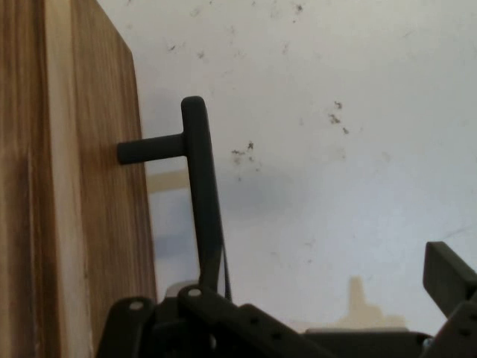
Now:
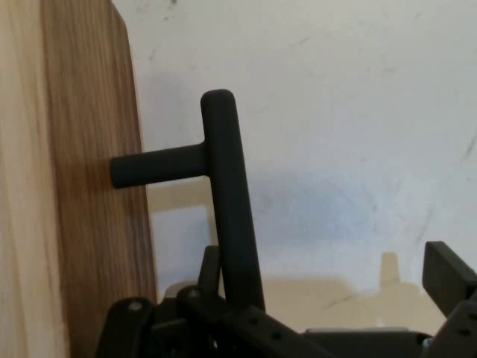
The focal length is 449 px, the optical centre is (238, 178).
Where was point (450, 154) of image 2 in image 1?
out of view
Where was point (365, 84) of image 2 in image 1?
[461, 64]
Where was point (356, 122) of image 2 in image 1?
[456, 94]
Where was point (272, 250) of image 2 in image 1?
[392, 194]
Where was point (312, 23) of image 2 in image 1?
[414, 20]
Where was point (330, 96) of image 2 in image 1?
[433, 74]
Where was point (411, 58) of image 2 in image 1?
out of view
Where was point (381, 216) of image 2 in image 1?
out of view
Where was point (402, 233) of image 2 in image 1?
out of view
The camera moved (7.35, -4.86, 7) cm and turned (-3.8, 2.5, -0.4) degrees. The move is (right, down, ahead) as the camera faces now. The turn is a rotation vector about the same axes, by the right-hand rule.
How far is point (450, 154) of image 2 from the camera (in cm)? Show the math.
In image 1: out of view, so can't triangulate
Estimated depth ≈ 24.3 cm
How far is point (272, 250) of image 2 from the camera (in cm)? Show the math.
In image 1: (392, 194)
Lens distortion: small
Without the rotation = (392, 194) rotated by (3.8, -2.5, 0.4) degrees = (370, 165)
Disparity in x = 370 - 272 = 98 px
Pixels from centre = 370 - 238 = 132 px
Depth = (focal length × move right - pixels from centre × move ahead) / disparity = (449 × 7.35 - 132 × 7) / 98 = (3300.15 - 924) / 98 = 2376.15 / 98 = 24.2 cm
